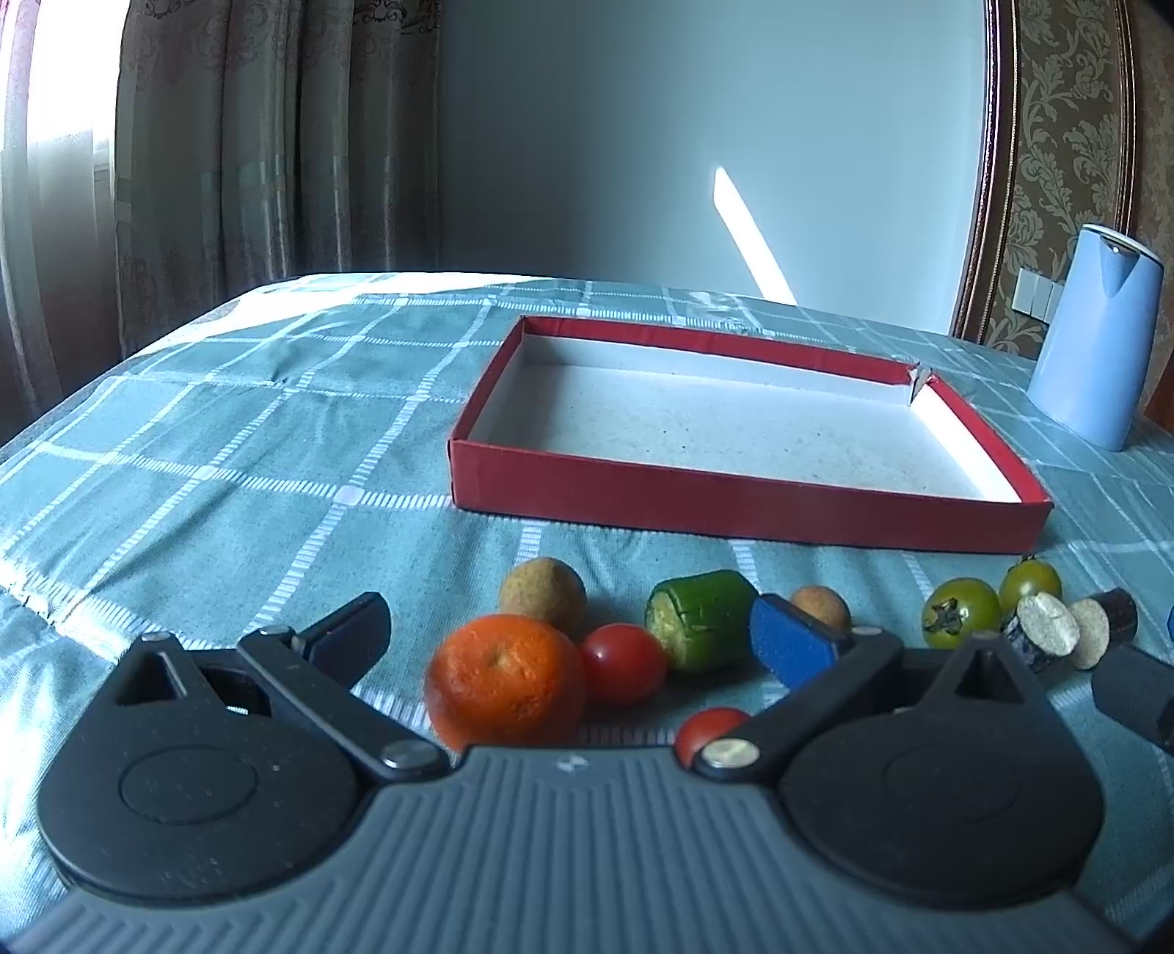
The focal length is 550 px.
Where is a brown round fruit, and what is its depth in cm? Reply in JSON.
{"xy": [543, 593], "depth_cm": 16.7}
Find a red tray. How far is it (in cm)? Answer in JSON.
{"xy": [742, 489], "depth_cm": 21.3}
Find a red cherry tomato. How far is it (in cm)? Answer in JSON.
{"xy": [624, 663], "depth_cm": 14.9}
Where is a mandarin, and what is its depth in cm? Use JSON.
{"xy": [505, 680], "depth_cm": 12.9}
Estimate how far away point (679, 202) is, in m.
1.063
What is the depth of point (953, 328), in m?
0.878
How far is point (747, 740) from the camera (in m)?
0.060
